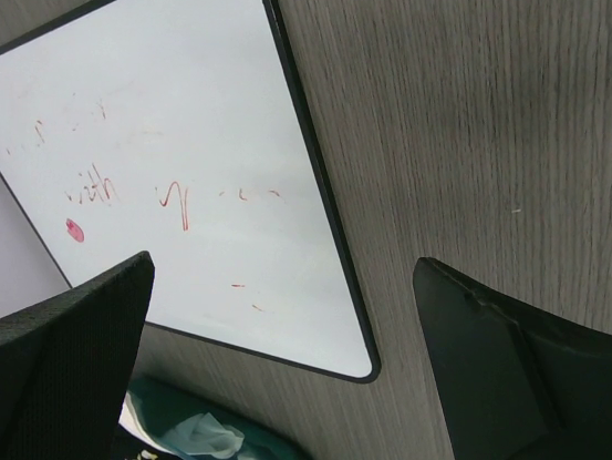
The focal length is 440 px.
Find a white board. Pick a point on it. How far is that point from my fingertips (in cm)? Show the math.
Where the fingertips would meet: pixel (287, 260), depth ≈ 14.9 cm
White board: pixel (137, 126), depth ≈ 30.7 cm
Ahead = object depth − fingertip depth = 30.7 − 14.9 = 15.8 cm
Right of the fingertips ≈ -11.0 cm
Down from the fingertips ≈ -7.5 cm
Distance = √(ahead² + right² + down²) = √(15.8² + (-11.0)² + (-7.5)²) = 20.7 cm
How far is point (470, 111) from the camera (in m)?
0.187
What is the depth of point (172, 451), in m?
0.426
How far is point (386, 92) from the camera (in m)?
0.202
